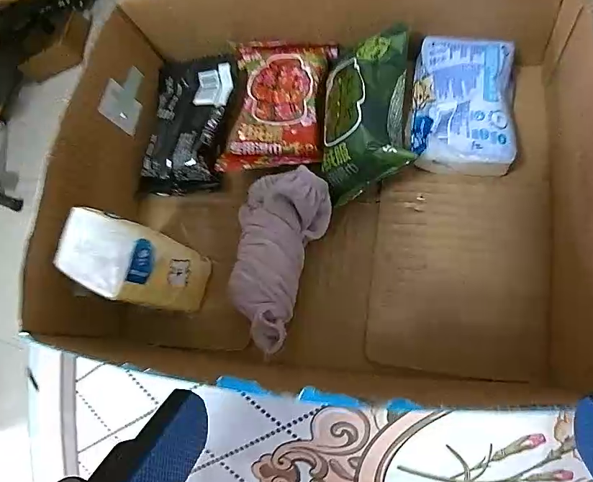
<question>How much distance separates the camera from the point at (x=343, y=85) (cm)?</question>
<answer>28.0</answer>
<question>Which is at less depth: the point at (x=70, y=28) or the point at (x=211, y=327)?</question>
<answer>point at (x=211, y=327)</answer>
<question>Check whether the distance from the camera to the point at (x=247, y=10) exceeds 47 centimetres.</question>
<answer>nope</answer>
<question>How far do you reckon the point at (x=204, y=365) is from the point at (x=478, y=26) (cm)?</question>
<answer>28.5</answer>
<question>Can you see whether the point at (x=204, y=365) or the point at (x=196, y=268) is farther from the camera?</question>
<answer>point at (x=196, y=268)</answer>
